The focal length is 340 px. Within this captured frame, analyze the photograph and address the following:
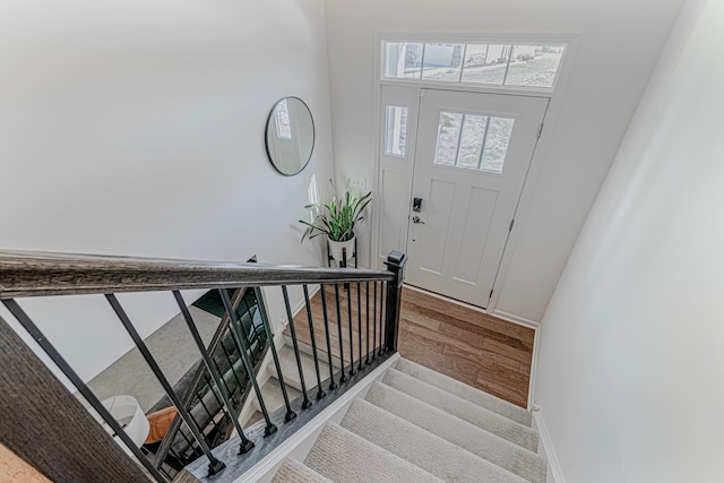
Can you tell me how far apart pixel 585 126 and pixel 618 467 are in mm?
2021

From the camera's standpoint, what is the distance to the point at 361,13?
261cm

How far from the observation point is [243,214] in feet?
8.09

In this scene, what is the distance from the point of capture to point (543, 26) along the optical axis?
84.0 inches

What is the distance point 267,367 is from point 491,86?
2957 mm

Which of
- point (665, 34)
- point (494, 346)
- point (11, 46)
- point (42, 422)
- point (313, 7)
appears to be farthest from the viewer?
point (494, 346)

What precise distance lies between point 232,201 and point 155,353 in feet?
3.52

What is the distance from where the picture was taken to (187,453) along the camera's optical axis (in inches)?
99.7

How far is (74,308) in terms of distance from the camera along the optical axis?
5.08 ft

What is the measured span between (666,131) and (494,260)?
179 cm

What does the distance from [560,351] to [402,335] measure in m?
1.40

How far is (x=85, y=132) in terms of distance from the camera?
1464mm

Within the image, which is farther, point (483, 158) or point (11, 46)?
point (483, 158)

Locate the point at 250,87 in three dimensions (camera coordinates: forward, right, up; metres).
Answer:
(2.28, -0.75, 1.03)

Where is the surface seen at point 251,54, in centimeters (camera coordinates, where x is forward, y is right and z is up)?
(222, -72, 122)

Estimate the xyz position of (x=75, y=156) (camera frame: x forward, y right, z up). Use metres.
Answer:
(1.45, -1.22, 0.36)

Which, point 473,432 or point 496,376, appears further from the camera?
point 496,376

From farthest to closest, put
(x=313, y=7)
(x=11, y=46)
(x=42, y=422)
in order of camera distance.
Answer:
(x=313, y=7), (x=11, y=46), (x=42, y=422)

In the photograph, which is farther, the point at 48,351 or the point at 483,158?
the point at 483,158

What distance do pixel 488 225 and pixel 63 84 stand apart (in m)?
2.95

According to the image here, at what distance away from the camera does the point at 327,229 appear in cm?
358

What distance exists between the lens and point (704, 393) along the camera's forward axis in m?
0.90

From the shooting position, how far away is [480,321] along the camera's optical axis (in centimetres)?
346
